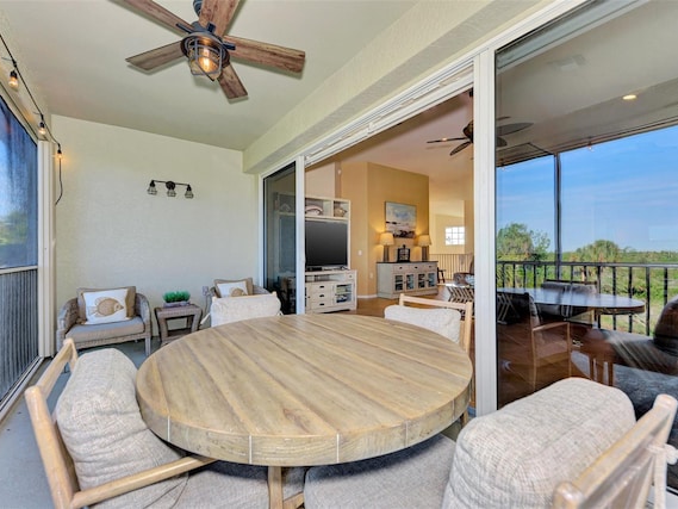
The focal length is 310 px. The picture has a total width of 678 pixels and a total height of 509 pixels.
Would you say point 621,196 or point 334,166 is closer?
point 621,196

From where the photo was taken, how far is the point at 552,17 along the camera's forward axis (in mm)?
1611

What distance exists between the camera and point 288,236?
14.3ft

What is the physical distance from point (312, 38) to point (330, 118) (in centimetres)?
72

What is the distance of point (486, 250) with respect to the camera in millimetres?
1873

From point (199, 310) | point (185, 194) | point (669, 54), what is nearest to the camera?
point (669, 54)

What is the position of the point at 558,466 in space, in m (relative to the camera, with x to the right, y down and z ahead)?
(0.33, 0.32, 0.47)

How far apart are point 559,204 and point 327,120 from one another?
211 cm

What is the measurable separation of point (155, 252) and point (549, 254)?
4539mm

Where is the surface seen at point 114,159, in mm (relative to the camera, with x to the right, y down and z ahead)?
(-3011, -1276, 3933)

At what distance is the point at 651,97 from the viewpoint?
1.80 m

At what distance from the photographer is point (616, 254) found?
1.71m

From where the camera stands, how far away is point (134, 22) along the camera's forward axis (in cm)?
214

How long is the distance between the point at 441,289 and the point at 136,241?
767 cm

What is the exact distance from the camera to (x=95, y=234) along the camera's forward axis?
12.5 ft

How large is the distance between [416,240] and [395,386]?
295 inches

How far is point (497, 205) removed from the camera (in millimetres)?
1866

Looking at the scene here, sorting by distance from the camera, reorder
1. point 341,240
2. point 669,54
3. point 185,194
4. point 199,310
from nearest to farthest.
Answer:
1. point 669,54
2. point 199,310
3. point 185,194
4. point 341,240

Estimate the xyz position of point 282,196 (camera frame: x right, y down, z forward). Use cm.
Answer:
(-85, -87, 452)

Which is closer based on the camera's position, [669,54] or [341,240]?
[669,54]

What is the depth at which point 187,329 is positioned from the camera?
420cm

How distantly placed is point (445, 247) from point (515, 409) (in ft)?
48.5

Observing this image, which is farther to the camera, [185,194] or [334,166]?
[334,166]
